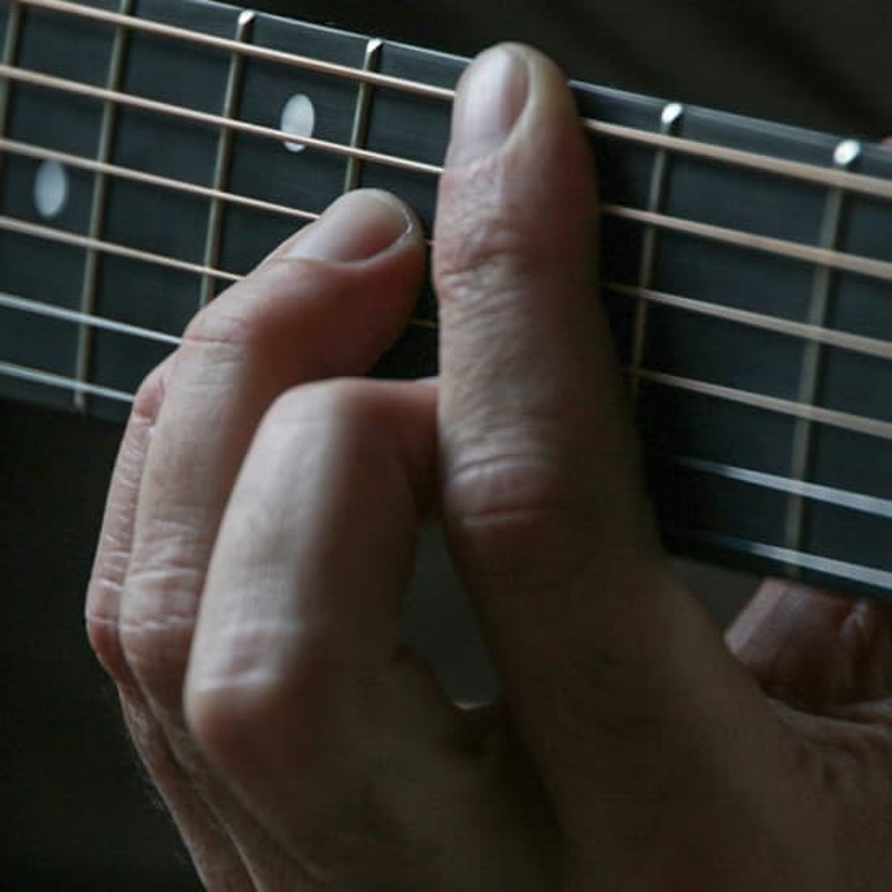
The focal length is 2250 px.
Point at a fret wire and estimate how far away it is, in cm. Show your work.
Position in the image: (814, 347)
Edge pixels: (789, 545), (847, 140)
Size in the image = √((847 - 789)² + (545 - 140)²) = 409 px
True size ≈ 4.5 cm
Distance from the camera = focal length × true size / size in the image = 2250 × 4.5 / 409 = 24.8 cm
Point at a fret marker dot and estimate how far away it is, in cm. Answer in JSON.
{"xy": [299, 119], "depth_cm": 27.2}
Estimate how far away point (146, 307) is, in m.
0.289
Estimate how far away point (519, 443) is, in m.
0.239
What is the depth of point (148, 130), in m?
0.284
